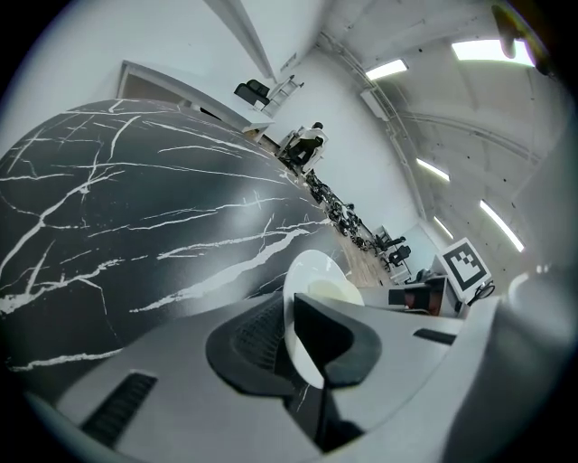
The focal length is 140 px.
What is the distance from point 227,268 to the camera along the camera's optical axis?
14.3 cm

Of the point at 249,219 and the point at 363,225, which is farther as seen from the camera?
the point at 363,225

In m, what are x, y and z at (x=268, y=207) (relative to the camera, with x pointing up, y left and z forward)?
(0.043, 0.038, 0.272)

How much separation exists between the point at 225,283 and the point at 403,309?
8.22 inches

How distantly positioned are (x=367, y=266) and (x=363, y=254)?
0.427m

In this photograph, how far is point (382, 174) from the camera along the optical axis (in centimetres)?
411.7

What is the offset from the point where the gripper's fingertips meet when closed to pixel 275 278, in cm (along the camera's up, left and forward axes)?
(-1.4, 2.5, 7.0)

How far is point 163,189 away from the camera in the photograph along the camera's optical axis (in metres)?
0.135

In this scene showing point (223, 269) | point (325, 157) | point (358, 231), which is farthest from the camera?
point (358, 231)

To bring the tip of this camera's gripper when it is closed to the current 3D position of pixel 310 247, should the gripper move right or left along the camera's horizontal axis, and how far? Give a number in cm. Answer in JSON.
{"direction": "right", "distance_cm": 4.1}

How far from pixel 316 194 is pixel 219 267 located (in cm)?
324.5

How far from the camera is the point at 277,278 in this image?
182 millimetres

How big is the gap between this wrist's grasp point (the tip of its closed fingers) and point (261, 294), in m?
0.061

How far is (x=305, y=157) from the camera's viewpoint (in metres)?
2.542

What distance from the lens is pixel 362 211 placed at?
16.700ft

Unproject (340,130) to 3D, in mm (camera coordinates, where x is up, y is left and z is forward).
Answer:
(2897, -1554, 3373)

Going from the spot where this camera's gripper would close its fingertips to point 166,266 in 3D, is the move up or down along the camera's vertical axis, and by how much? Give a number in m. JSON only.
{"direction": "up", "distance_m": 0.018}

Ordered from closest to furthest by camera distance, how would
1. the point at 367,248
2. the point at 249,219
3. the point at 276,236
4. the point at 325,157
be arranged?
1. the point at 249,219
2. the point at 276,236
3. the point at 367,248
4. the point at 325,157

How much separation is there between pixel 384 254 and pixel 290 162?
5.012 meters

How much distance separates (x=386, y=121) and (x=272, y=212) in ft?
16.025

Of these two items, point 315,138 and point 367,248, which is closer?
point 315,138

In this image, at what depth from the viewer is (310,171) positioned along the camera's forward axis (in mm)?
3667

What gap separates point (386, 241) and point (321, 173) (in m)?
3.278

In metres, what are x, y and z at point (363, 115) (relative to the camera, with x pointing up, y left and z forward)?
(3.348, -2.245, 3.015)

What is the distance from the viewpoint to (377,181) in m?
4.292

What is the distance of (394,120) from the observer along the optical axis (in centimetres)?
268.9

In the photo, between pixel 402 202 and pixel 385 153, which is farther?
pixel 402 202
